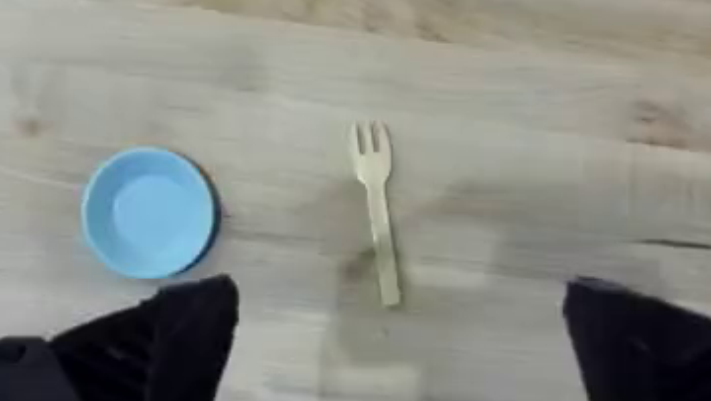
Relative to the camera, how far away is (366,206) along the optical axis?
0.44m

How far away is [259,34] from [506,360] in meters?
0.25

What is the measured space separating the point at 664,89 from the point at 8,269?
416mm

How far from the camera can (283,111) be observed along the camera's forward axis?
1.473 feet

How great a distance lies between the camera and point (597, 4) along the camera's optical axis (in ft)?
1.45

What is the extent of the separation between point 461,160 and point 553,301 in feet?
0.34

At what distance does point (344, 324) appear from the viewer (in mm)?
441

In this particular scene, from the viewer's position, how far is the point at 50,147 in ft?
1.50

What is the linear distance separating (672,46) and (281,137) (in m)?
0.25

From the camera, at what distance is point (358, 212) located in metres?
0.44

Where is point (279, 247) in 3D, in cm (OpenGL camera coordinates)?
(-4.6, -2.9, -44.6)

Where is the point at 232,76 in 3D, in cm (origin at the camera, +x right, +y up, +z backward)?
(-7.5, 7.5, -45.2)

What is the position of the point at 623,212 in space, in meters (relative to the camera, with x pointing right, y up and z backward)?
(0.164, -0.007, -0.435)

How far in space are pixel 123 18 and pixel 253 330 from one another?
0.677 ft

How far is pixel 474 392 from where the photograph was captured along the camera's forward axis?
0.43 metres

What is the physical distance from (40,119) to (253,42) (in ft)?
0.45

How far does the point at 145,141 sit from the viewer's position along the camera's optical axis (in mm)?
453

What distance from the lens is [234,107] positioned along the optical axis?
1.478ft
